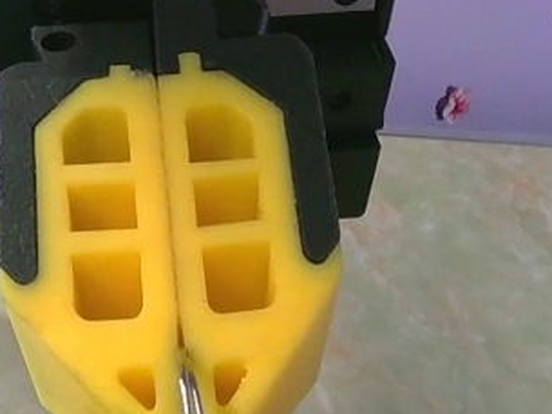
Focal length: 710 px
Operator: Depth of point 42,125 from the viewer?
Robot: 109 mm
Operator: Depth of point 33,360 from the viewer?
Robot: 102 mm
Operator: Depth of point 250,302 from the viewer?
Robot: 111 mm
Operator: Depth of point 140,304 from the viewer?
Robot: 107 mm
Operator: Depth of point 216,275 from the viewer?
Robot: 107 mm
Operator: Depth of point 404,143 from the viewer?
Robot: 687 mm
